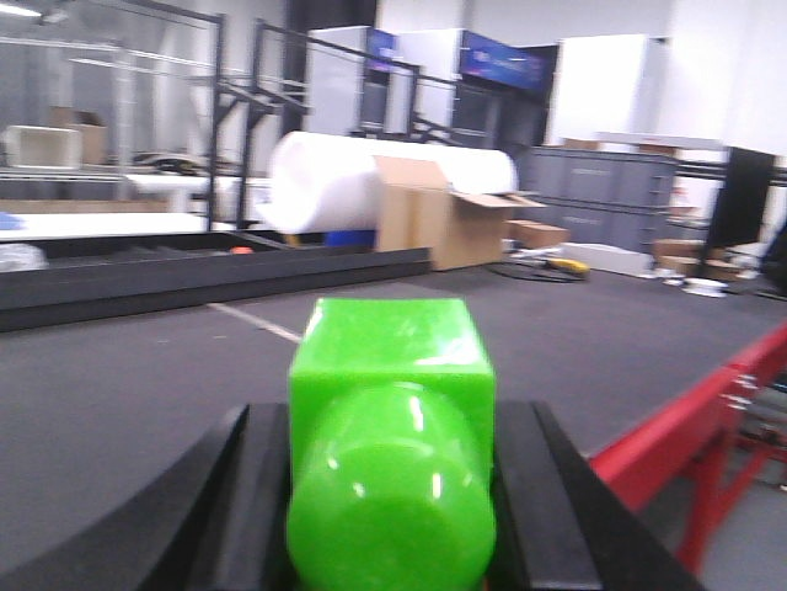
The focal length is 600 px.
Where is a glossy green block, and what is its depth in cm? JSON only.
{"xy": [391, 376], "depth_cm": 9.8}
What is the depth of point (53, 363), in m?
0.875
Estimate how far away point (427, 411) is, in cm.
9.3
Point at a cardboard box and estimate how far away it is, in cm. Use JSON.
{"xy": [462, 228], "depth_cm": 191.6}
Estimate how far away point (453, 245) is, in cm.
190.4
